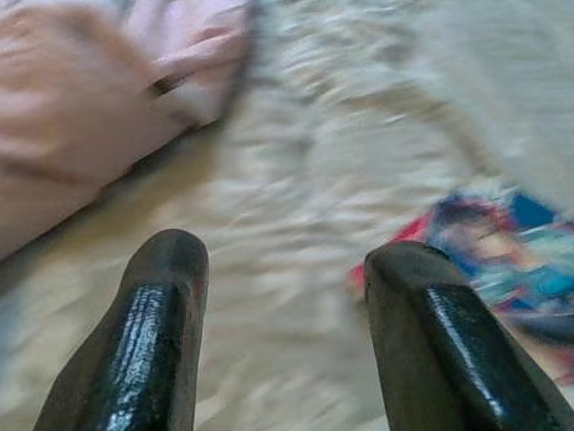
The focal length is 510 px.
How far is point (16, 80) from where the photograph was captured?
1.039 ft

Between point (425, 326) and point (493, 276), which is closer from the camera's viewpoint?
point (425, 326)

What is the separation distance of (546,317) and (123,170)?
0.962 ft

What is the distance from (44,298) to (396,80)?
1.187ft

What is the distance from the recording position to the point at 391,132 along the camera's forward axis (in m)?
0.43

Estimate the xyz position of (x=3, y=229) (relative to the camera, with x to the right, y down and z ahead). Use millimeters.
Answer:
(-177, 8, 299)

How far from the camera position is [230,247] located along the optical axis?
0.34 m

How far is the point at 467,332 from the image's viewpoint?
66mm

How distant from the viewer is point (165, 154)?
396 mm

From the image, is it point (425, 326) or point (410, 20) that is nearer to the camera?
point (425, 326)

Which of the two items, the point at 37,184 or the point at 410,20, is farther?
the point at 410,20

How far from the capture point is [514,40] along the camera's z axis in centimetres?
54.9

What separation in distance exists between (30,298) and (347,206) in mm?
226

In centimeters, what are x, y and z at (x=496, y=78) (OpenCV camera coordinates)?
(20.1, -13.1, 49.8)

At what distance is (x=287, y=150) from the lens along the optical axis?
1.357 ft

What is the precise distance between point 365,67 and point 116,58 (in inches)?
9.79

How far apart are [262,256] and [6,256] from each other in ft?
0.55

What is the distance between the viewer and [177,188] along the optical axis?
0.37m

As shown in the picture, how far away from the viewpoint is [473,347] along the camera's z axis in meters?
0.06

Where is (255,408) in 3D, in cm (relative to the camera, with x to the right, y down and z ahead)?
(-1.7, 10.5, 26.7)

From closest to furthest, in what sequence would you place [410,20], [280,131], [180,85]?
[180,85] → [280,131] → [410,20]

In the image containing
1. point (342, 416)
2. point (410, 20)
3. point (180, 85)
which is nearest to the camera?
point (342, 416)

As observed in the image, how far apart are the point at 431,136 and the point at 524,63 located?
16.9 centimetres
